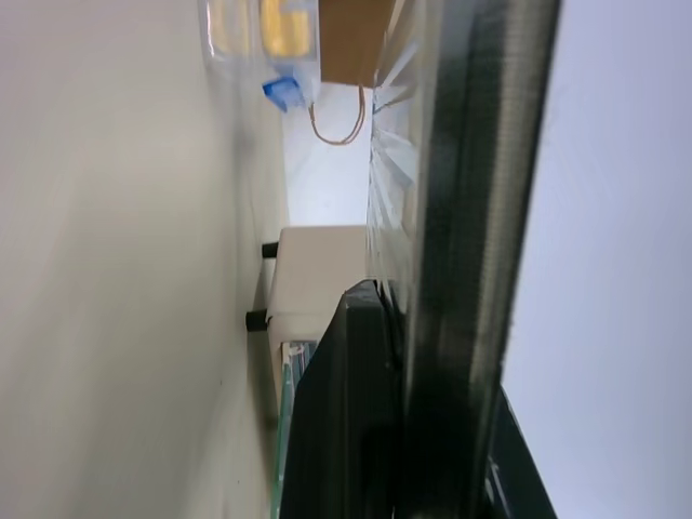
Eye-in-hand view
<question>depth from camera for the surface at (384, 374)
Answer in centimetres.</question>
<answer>6.2 centimetres</answer>
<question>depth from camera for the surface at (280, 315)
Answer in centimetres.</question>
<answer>29.6 centimetres</answer>
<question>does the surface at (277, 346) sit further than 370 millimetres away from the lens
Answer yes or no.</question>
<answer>No</answer>
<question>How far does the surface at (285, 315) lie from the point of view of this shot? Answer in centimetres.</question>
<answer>29.6 centimetres</answer>
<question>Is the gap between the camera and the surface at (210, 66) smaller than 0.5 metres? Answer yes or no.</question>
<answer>Yes</answer>
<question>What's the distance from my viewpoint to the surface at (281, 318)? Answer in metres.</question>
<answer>0.294 metres</answer>
